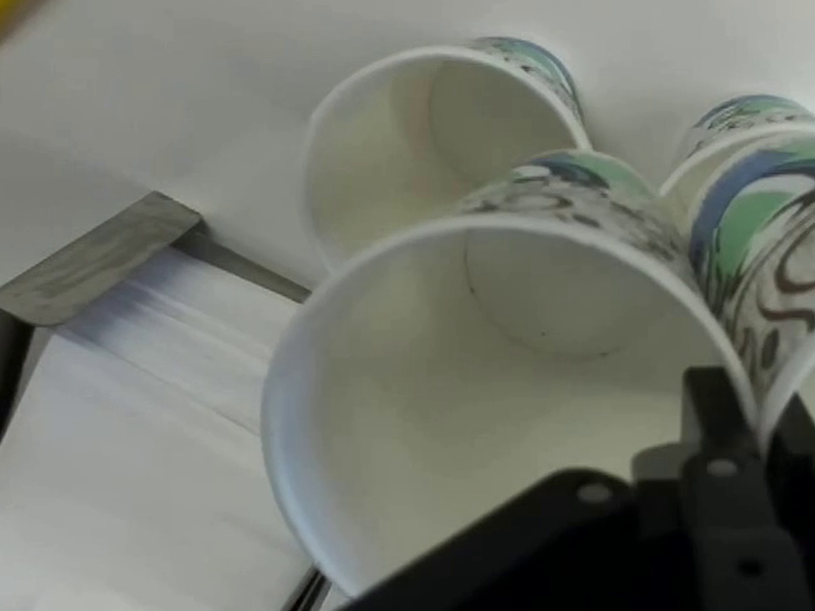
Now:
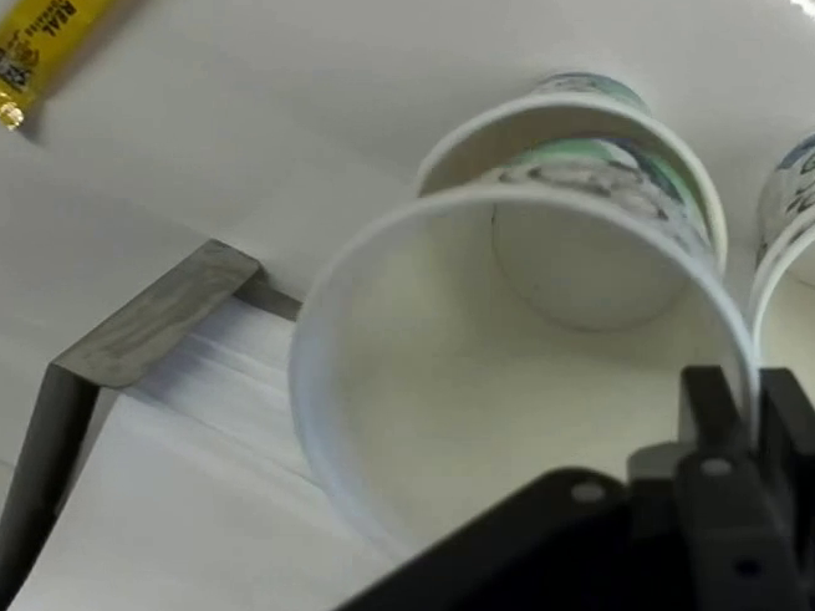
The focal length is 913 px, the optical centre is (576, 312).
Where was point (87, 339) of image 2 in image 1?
[20, 278]
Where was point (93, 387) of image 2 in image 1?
[27, 326]
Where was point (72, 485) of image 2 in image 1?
[9, 424]
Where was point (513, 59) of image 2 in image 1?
[444, 23]
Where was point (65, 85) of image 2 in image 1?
[8, 36]
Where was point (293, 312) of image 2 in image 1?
[232, 266]
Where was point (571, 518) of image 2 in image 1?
on the gripper
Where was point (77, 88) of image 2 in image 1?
[21, 40]
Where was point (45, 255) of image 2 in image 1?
out of view
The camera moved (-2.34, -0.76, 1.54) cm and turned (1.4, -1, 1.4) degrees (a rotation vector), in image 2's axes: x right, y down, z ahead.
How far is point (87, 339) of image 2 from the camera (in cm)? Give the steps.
Same point in image 1: (20, 278)
Lens distortion: small
With the camera's turn undone = (20, 278) rotated by (-1.4, 1, -1.4) degrees = (41, 314)
Parallax in x = 41 - 87 = -46 px
Pixels from centre = 41 - 576 = -535 px
Depth = (focal length × move right - pixels from centre × move ahead) / parallax = (913 × (-2.34) - (-535) × 1.54) / (-46) = (-2136.42 - (-823.9)) / (-46) = -1312.52 / (-46) = 28.5 cm
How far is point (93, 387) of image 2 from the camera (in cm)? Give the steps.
Same point in image 1: (27, 326)
Lens distortion: small
With the camera's turn undone = (27, 326) rotated by (-1.4, 1, -1.4) degrees = (49, 361)
Parallax in x = 49 - 93 = -44 px
Pixels from centre = 49 - 576 = -527 px
Depth = (focal length × move right - pixels from centre × move ahead) / parallax = (913 × (-2.34) - (-527) × 1.54) / (-44) = (-2136.42 - (-811.58)) / (-44) = -1324.84 / (-44) = 30.1 cm
